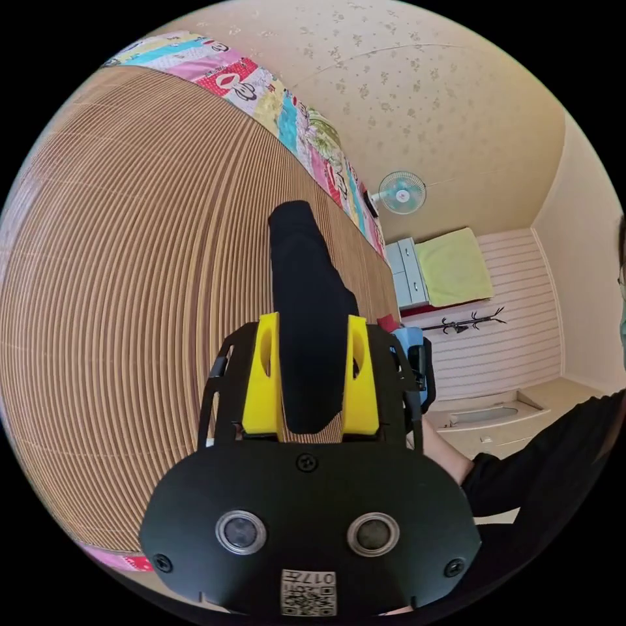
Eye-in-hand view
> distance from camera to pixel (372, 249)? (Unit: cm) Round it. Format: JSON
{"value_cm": 79}
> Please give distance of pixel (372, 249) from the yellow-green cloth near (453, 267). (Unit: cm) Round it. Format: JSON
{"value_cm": 138}
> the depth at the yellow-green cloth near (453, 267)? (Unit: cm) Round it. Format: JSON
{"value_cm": 154}
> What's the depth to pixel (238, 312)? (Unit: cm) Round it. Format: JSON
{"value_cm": 18}
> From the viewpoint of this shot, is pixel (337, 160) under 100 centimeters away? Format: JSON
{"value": true}
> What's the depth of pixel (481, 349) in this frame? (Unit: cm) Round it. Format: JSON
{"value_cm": 150}
